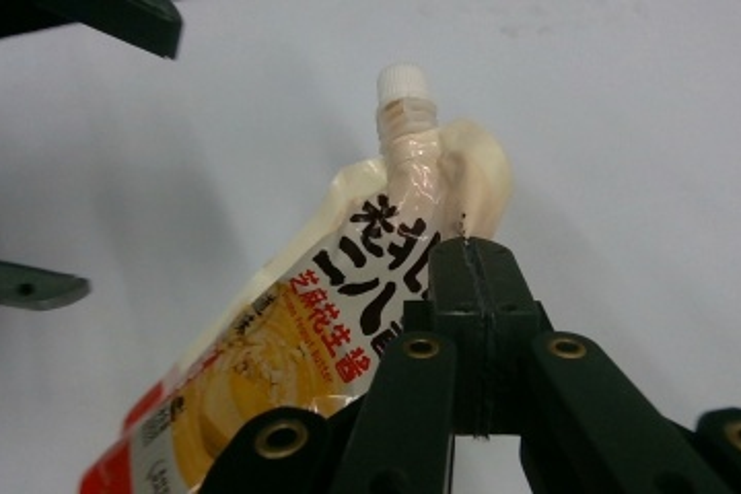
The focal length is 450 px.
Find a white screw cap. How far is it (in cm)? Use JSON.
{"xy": [402, 83], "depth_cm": 12.7}
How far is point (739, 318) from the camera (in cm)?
18.1
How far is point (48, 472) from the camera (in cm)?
14.9
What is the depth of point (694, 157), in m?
0.225
